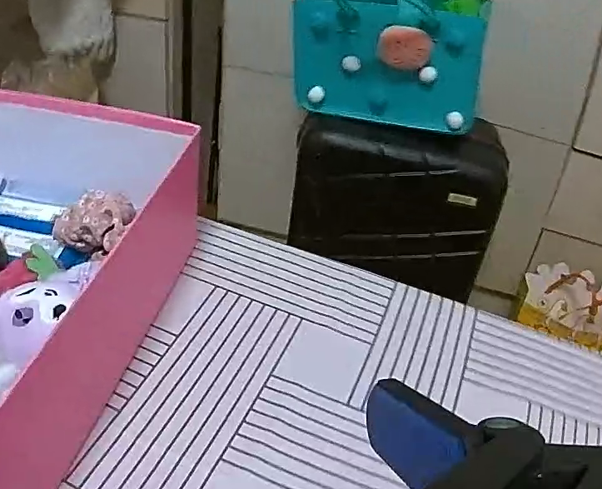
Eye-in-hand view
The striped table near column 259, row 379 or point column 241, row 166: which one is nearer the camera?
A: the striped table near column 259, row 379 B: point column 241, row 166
A: the striped table near column 259, row 379

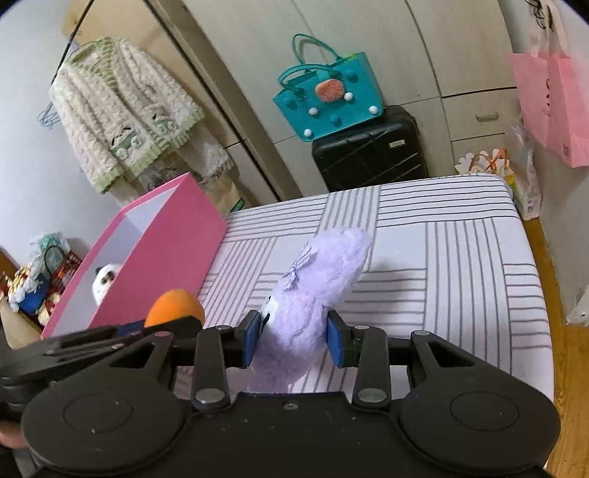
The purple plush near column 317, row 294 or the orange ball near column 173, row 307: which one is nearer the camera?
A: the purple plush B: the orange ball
A: the purple plush

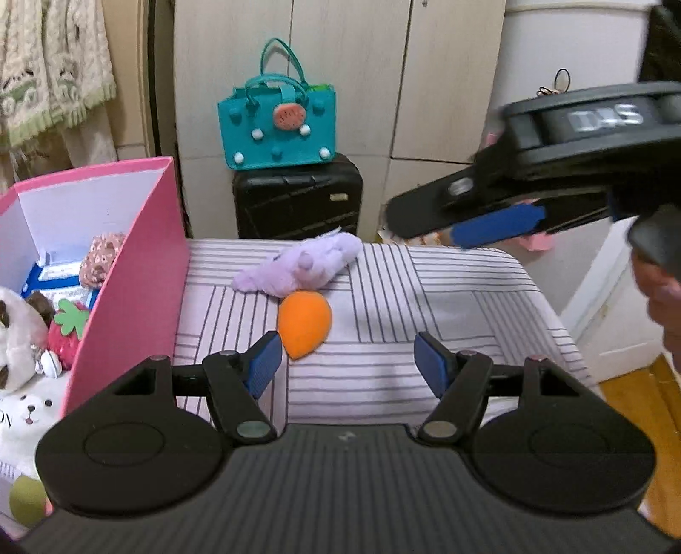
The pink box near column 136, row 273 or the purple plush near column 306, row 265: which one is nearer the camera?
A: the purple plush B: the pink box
B: the pink box

